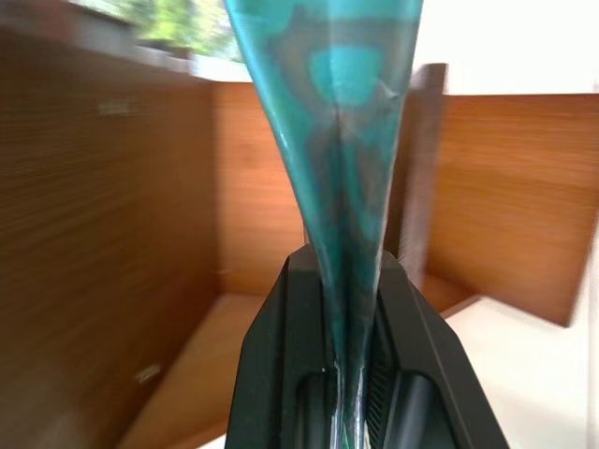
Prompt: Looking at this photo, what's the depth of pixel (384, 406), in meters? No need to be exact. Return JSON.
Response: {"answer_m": 0.06}

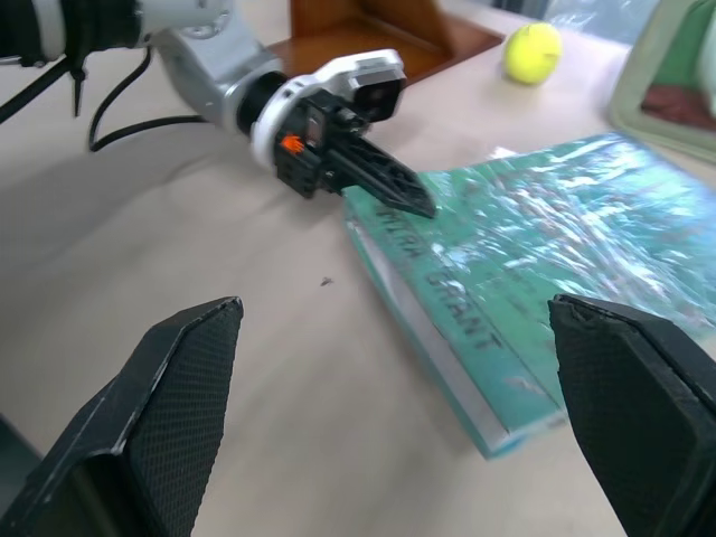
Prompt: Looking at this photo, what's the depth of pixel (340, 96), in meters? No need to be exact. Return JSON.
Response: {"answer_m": 0.29}

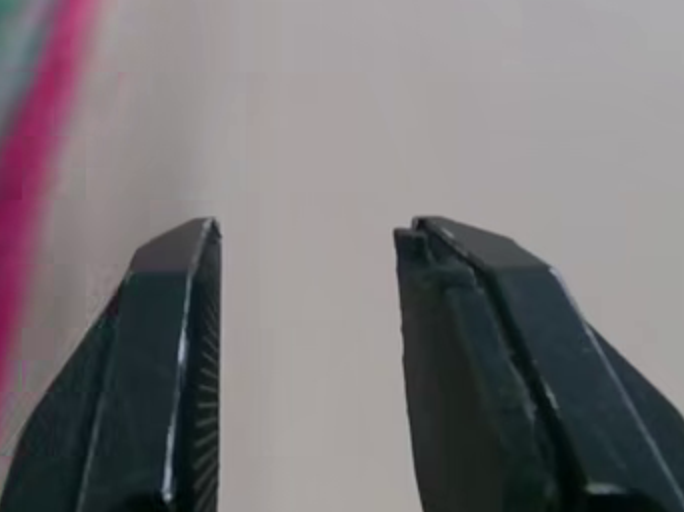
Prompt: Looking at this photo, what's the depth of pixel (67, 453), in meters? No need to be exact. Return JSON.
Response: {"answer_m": 0.06}

